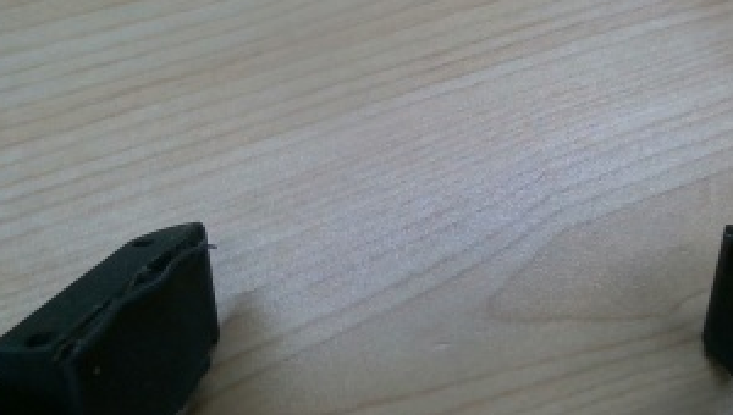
From the camera, how far is the spot at pixel (x=511, y=40) (centimetres)? Just the number. 13.0
What's the range from the camera to the spot at pixel (x=152, y=172) (centimetres)? Just the number. 11.8
Tell which is farther away: the spot at pixel (x=697, y=340) or the spot at pixel (x=130, y=174). spot at pixel (x=130, y=174)
